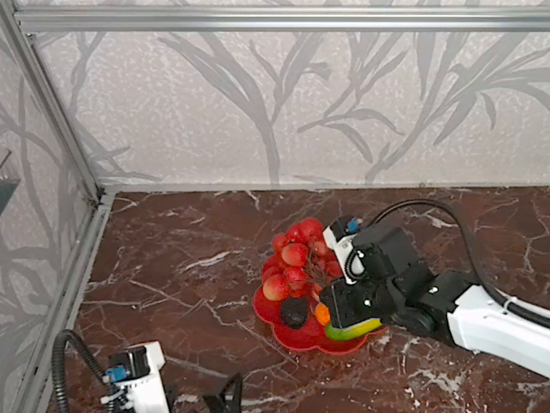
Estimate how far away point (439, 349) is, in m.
0.998
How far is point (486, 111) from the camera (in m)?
1.146
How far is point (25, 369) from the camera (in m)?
1.027
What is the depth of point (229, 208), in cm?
120.9
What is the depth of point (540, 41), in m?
1.030
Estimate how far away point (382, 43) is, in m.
1.029
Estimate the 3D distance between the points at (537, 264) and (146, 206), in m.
0.794
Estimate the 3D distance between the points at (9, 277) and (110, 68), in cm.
40.5
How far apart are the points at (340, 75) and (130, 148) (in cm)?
46.6
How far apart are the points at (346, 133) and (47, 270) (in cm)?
63.6
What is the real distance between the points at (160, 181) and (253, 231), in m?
0.258
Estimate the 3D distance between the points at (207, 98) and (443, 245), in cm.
53.6
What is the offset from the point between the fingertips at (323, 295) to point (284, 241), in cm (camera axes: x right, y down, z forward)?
-6.5, -8.2, 5.0
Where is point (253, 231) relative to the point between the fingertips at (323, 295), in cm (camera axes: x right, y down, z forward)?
-15.1, -10.2, 28.3
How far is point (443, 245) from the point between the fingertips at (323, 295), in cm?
35.3
